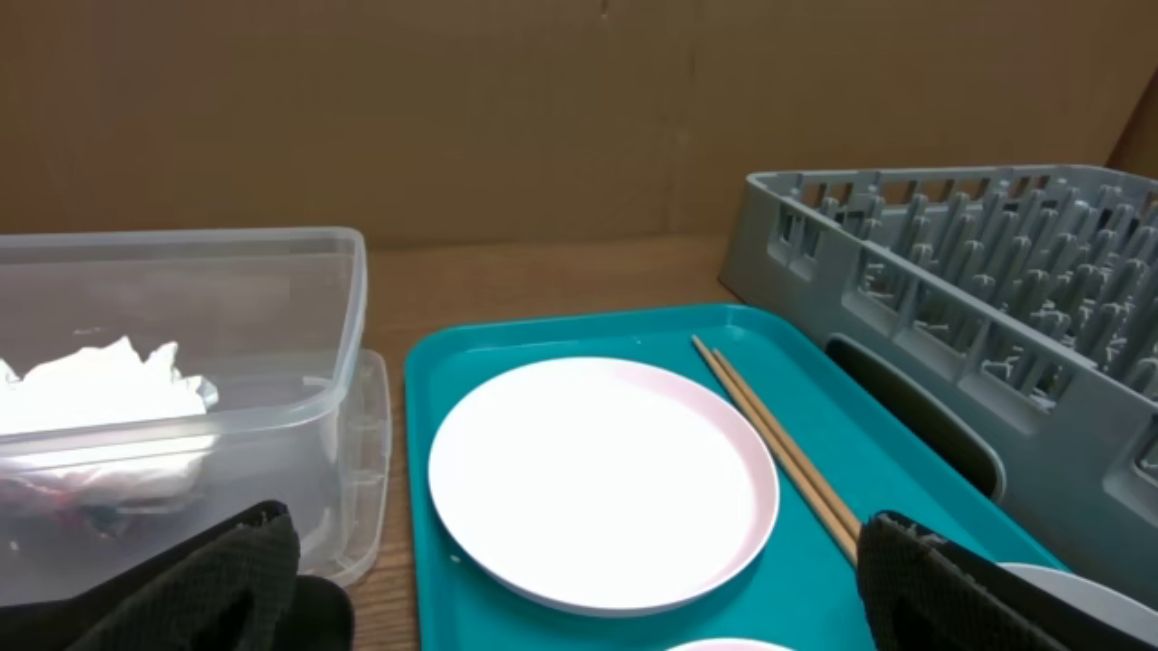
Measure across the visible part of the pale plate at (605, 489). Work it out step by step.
Real size ≈ 18.1 cm
Edge pixels: (431, 487), (777, 487)
Size in pixels = 777 - 431 = 346 px
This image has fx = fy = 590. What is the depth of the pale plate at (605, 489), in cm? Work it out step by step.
Distance = focal length * real size / size in pixels = 590 * 18.1 / 346 = 30.9 cm
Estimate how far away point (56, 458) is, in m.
0.198
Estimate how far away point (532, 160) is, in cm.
58.6
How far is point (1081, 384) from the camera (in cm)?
29.0
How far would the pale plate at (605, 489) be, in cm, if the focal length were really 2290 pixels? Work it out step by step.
Distance = focal length * real size / size in pixels = 2290 * 18.1 / 346 = 119.8 cm
